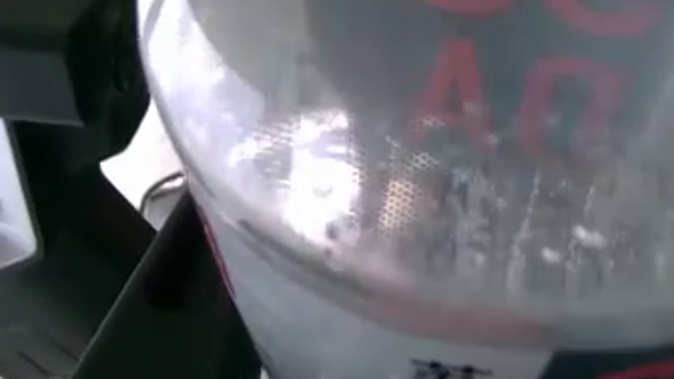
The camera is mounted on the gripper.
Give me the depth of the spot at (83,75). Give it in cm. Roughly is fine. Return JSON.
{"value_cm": 16}
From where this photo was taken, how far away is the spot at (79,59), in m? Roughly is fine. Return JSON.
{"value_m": 0.15}
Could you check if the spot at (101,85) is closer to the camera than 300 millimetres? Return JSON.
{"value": true}
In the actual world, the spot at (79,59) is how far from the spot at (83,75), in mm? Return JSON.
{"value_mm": 4}
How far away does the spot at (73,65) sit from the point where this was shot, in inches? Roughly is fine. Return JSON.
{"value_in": 6}
